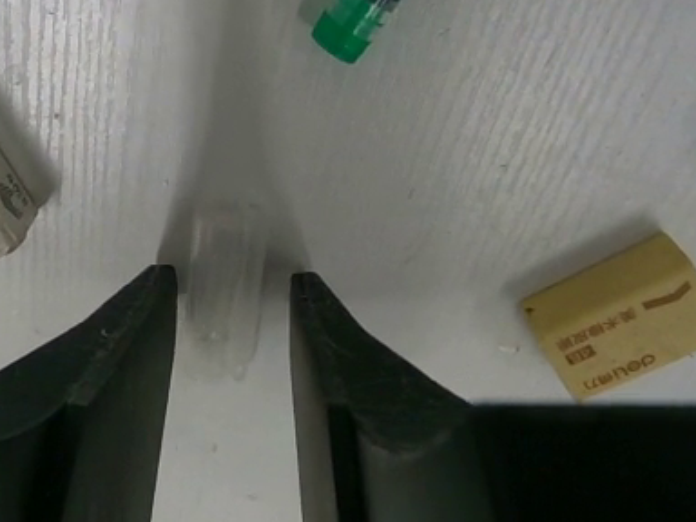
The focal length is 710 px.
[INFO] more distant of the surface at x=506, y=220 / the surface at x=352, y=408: surface at x=506, y=220
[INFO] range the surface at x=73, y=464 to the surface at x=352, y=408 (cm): 3.0
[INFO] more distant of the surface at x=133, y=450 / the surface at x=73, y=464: surface at x=133, y=450
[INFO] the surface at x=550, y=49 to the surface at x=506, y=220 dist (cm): 3.4
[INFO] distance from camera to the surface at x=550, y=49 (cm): 12.5
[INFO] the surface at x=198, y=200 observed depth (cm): 13.6
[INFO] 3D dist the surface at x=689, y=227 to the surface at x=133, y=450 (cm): 11.3
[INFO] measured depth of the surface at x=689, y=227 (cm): 14.8
